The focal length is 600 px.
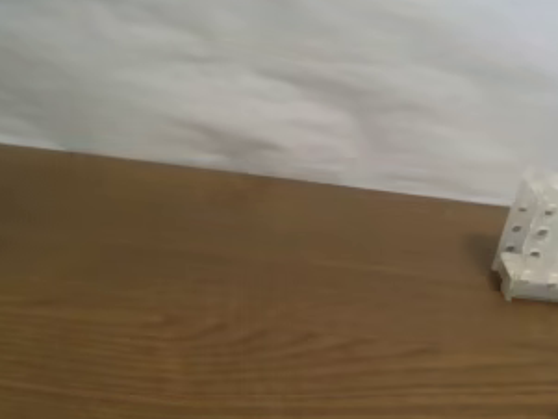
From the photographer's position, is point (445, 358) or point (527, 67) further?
point (527, 67)

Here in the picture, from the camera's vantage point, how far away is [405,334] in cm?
41.6

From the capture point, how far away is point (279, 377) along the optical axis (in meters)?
0.365

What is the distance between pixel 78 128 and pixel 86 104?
0.092 ft

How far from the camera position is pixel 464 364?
0.395 metres

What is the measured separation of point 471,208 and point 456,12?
194 mm

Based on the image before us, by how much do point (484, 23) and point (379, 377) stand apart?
36.0 cm

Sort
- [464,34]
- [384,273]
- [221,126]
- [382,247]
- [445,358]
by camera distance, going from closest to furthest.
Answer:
[445,358] < [384,273] < [382,247] < [464,34] < [221,126]

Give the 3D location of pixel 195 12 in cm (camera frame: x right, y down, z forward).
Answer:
(-7.7, -18.3, 57.9)

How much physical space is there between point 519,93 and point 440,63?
0.280 feet

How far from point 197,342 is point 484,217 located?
351 millimetres

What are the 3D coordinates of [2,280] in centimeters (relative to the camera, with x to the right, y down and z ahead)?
(-19.5, 5.1, 42.8)

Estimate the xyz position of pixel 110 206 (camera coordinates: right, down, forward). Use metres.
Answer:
(-0.151, -0.002, 0.546)

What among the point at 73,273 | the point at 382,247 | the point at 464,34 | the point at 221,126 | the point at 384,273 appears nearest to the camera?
the point at 73,273

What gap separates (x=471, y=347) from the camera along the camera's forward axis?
1.347 ft

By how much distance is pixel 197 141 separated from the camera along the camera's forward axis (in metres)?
0.633

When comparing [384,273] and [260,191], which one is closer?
[384,273]

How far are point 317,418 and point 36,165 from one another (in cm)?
41.3

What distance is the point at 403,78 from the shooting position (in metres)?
0.590

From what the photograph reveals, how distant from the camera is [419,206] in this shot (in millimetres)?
615

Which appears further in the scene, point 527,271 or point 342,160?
point 342,160

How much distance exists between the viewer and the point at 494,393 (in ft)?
1.212

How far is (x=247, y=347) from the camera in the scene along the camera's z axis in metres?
0.387
